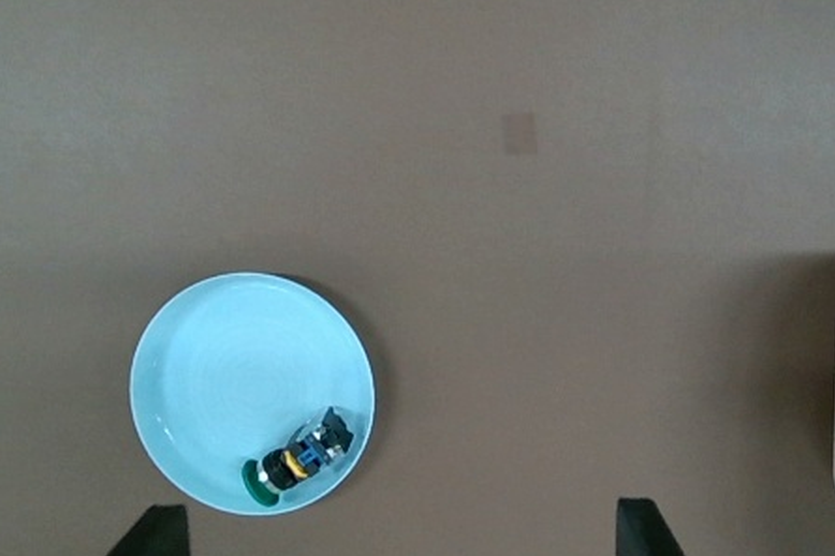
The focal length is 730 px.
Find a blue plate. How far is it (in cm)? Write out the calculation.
Location: (206, 367)
Opposite edges: (163, 306), (339, 482)
Span in the image = sqrt((339 - 163)^2 + (482 - 306)^2) = 249 px
True span ≈ 18.4 cm
Distance = focal length * true span / span in the image = 730 * 18.4 / 249 = 53.9 cm
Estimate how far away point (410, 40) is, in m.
0.525
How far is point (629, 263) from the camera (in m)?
0.530
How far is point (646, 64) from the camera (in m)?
0.517
